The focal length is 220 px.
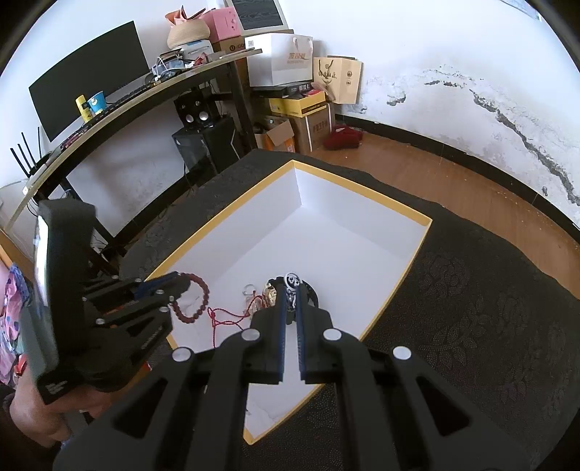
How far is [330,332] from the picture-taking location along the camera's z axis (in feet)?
0.263

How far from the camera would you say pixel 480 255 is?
0.291 metres

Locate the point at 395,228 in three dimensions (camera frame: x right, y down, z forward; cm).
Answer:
(14.4, -1.3, 28.4)

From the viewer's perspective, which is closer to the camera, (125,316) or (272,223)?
(125,316)

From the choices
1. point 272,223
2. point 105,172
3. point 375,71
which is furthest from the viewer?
point 375,71

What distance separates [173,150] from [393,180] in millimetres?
1294

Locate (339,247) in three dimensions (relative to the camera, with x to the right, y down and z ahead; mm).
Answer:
(79, 16, 355)

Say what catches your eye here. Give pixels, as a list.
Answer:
- silver-and-blue ornament (292, 282)

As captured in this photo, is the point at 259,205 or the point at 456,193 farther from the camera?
the point at 456,193

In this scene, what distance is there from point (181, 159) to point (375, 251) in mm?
1306

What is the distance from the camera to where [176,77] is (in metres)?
0.523

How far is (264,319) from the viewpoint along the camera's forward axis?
93mm

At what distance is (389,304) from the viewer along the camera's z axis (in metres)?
0.284

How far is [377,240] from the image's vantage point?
33.0 centimetres

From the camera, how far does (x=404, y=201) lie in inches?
15.94

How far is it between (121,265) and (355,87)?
61.04 inches

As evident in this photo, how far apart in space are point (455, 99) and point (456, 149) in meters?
0.338

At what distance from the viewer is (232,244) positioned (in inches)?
13.60
